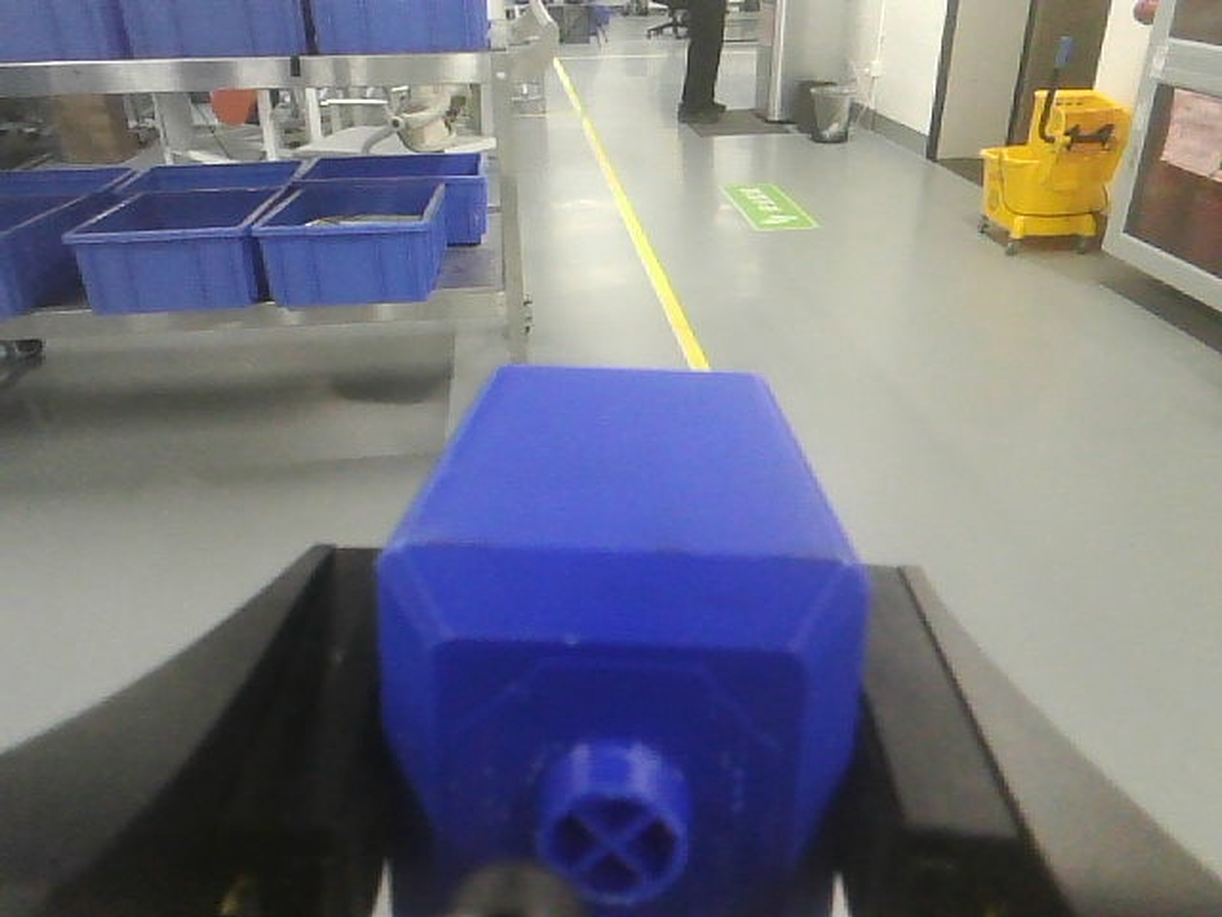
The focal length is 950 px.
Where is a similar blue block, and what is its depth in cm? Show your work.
Pixel: (625, 625)
Edges: (380, 634), (862, 653)
Span in pixels = √((862 - 380)² + (653 - 634)²) = 482 px
Actual span ≈ 4.1 cm
Depth = focal length × actual span / span in pixels = 950 × 4.1 / 482 = 8.1 cm
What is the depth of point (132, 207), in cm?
215.4
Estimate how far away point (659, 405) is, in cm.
11.1
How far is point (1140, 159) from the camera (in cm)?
297.5
